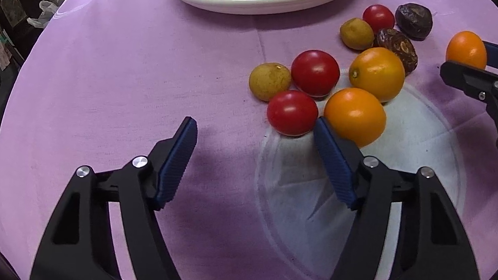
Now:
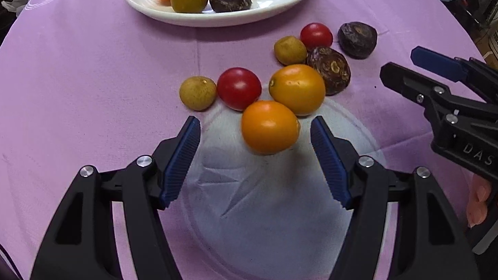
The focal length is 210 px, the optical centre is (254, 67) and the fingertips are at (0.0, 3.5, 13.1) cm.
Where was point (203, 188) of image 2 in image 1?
[285, 190]
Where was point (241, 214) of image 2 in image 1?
[328, 215]
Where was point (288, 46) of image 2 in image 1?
[354, 28]
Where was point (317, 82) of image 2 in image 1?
[397, 64]
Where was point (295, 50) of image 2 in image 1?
[362, 32]
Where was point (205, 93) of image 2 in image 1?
[281, 79]
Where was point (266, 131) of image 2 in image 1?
[354, 121]
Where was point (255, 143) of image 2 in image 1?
[344, 134]
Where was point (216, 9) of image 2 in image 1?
out of view
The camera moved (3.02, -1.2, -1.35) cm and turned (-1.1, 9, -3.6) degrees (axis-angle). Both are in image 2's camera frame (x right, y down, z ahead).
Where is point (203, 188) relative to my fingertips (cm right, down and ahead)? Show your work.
Match in image 1: (285, 190)
Lens distortion: too large to triangulate
Depth by eye: about 12.0 cm
Right of the camera: about -3.4 cm
Down from the camera: about 8.0 cm
From the fingertips = (right, down, depth) - fingertips = (-3.4, 8.0, 12.0) - (0.0, 3.5, 13.1) = (-3.4, 4.5, -1.1) cm
Between the fingers? no
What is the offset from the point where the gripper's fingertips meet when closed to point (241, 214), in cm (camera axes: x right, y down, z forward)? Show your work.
Match in image 1: (328, 215)
Lens distortion: too large to triangulate
Depth by eye: about 11.1 cm
Right of the camera: about -0.8 cm
Down from the camera: about 9.4 cm
From the fingertips = (right, down, depth) - fingertips = (-0.8, 9.4, 11.1) - (0.0, 3.5, 13.1) = (-0.8, 5.9, -2.0) cm
Between the fingers? no
